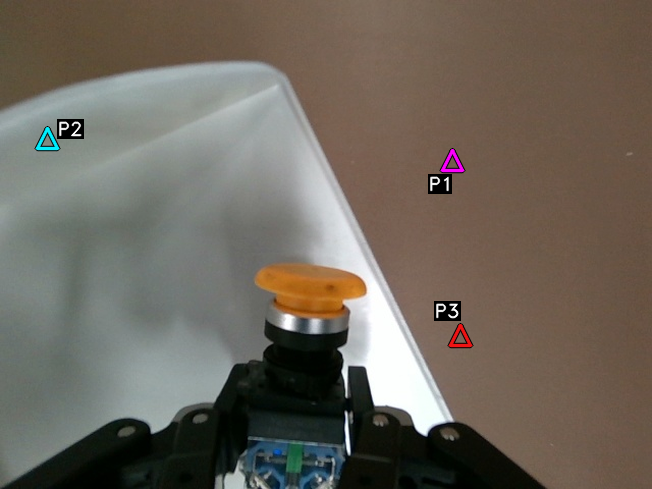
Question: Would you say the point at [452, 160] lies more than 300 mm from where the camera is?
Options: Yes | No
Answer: Yes

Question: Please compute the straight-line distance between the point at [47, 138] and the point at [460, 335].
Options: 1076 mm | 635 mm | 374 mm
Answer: 374 mm

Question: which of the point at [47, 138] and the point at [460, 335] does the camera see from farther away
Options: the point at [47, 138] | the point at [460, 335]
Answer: the point at [460, 335]

